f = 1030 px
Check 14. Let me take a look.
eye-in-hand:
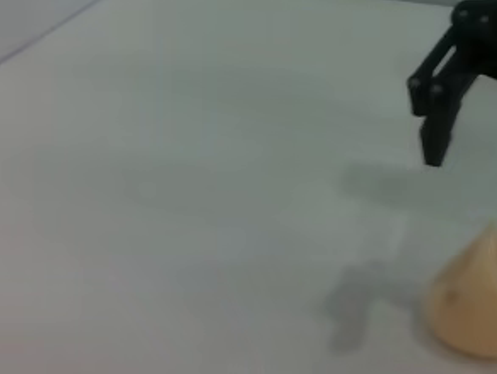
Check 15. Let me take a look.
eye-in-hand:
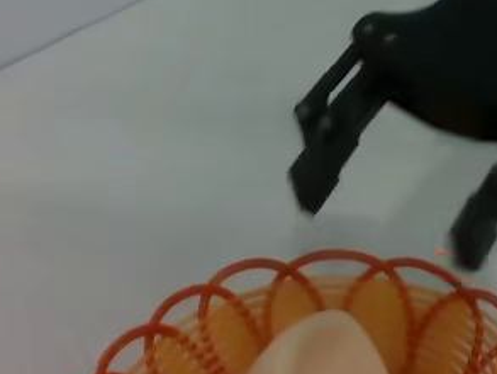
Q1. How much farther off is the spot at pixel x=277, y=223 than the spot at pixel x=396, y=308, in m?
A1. 0.132 m.

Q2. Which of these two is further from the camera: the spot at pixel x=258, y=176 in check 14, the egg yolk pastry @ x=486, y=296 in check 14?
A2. The spot at pixel x=258, y=176 in check 14.

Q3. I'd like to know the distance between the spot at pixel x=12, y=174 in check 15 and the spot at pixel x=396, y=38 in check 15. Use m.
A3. 0.279 m.

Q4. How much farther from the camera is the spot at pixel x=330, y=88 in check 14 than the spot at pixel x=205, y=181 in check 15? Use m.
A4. 0.162 m.

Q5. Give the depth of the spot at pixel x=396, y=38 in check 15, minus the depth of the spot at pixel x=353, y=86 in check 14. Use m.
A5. -0.376 m.

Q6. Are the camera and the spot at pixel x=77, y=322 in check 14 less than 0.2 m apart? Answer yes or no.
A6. No.

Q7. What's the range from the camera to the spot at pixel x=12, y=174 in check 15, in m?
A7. 0.581 m.

